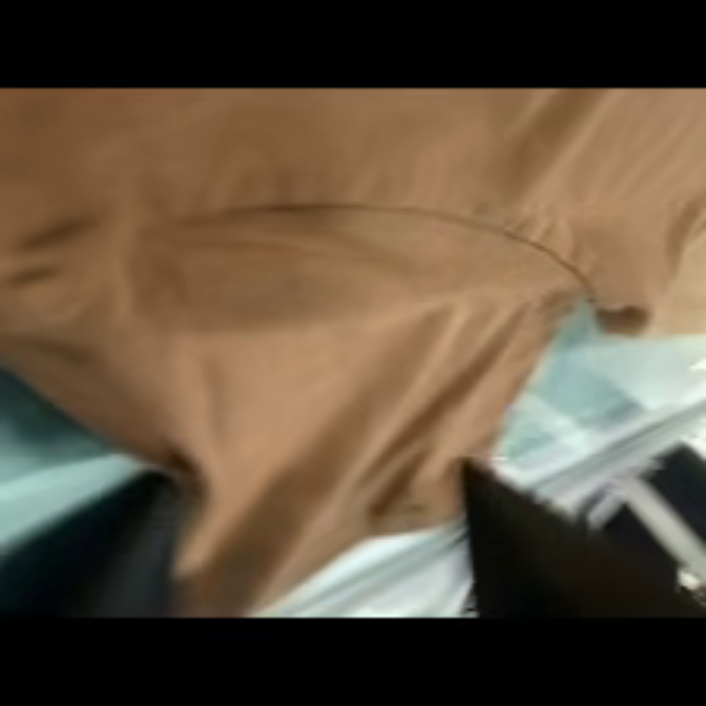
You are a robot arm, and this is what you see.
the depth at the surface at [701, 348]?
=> Depth: 426 mm.
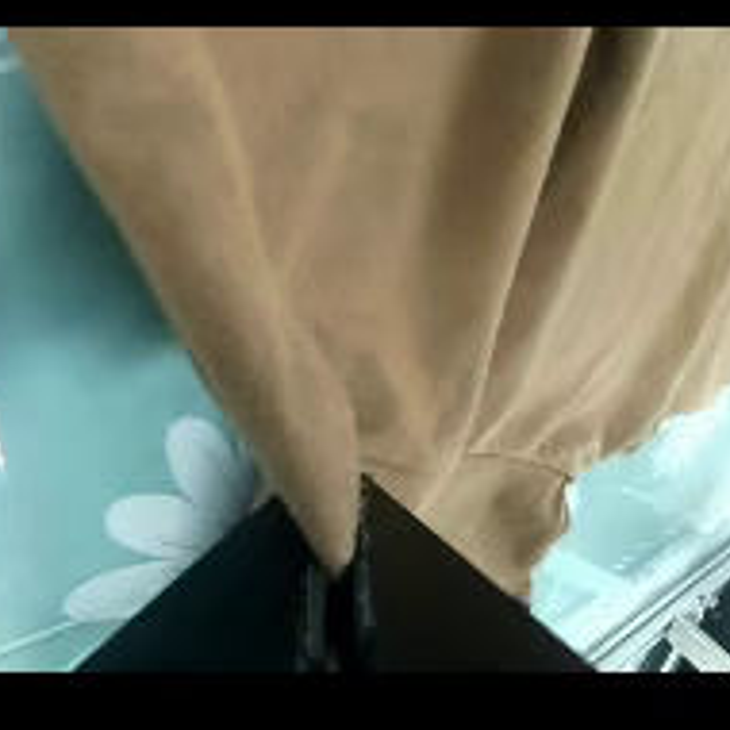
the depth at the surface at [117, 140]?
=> Depth: 146 mm.
